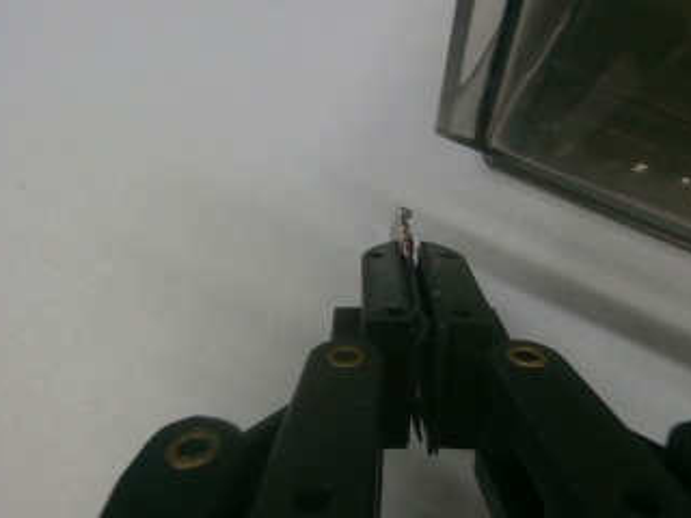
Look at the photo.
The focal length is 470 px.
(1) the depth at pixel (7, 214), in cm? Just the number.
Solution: 15.1
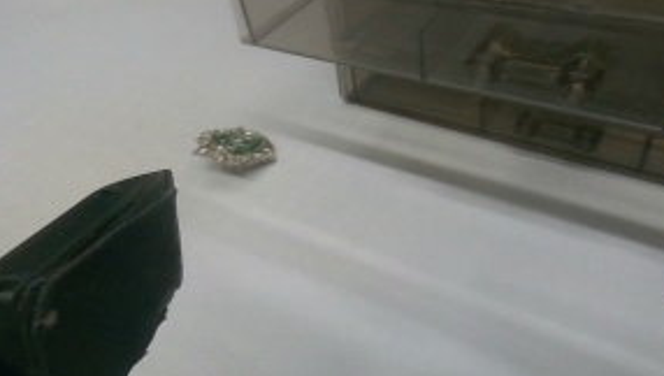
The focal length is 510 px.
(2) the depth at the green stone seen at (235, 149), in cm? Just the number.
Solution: 24.9
